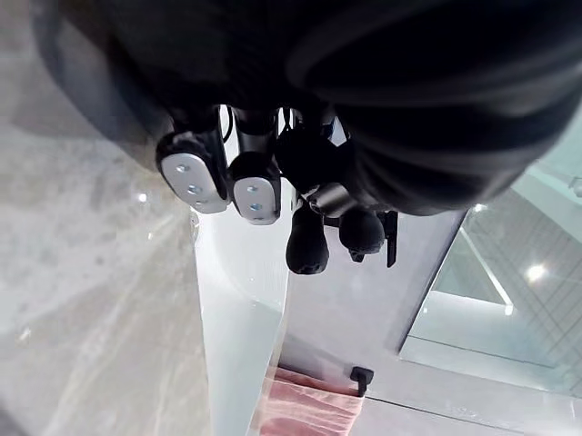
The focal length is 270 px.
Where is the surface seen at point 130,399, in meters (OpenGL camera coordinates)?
(-0.062, -0.062, -0.100)

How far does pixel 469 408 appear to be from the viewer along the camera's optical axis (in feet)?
2.923

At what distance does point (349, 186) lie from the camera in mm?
83

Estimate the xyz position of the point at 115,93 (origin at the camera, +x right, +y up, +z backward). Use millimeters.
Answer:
(-46, 35, -69)

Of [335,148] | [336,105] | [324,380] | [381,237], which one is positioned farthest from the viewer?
[324,380]

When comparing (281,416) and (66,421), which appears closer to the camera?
(66,421)

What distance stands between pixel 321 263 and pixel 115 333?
79 millimetres

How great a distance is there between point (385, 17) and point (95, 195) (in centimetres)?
7.4

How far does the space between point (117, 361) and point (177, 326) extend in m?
0.030

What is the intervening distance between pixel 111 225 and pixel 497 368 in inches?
42.69

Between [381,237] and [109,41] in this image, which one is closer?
[109,41]

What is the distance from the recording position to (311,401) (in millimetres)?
946

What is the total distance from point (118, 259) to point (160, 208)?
0.023m

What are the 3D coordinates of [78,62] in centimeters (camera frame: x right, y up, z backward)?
(-4.8, 3.7, -5.8)

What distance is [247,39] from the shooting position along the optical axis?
0.056 meters

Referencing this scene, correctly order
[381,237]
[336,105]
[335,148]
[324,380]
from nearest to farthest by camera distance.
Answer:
1. [336,105]
2. [335,148]
3. [381,237]
4. [324,380]

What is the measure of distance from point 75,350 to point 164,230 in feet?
0.140

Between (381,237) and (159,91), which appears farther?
(381,237)

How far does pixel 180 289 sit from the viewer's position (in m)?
0.116

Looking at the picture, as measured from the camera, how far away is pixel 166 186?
9.8 centimetres

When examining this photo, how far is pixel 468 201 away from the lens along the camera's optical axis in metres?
0.059

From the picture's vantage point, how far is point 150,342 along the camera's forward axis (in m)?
0.104

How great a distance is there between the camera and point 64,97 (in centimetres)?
5.6
